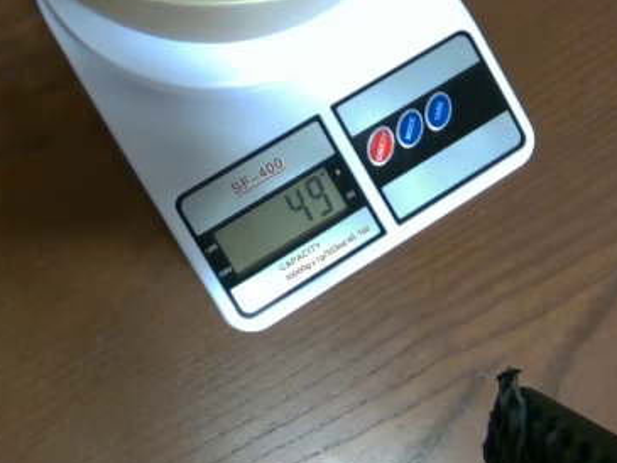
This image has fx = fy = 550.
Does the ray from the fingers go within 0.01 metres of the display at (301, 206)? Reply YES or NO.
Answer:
NO
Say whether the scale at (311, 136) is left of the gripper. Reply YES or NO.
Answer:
NO
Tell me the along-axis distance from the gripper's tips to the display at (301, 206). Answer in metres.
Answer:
That'd be 0.127 metres.
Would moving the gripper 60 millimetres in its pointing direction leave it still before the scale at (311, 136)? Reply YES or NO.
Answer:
YES
